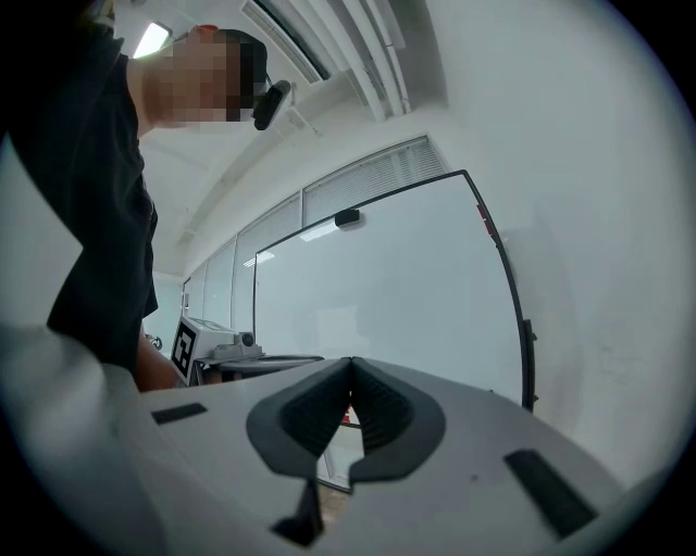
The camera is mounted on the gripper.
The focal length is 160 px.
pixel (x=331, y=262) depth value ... 0.74 meters
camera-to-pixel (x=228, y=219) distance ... 2.16 meters
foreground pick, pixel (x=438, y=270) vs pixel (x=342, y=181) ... pixel (x=438, y=270)
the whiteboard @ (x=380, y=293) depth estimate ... 0.60 meters
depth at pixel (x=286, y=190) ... 1.55 meters
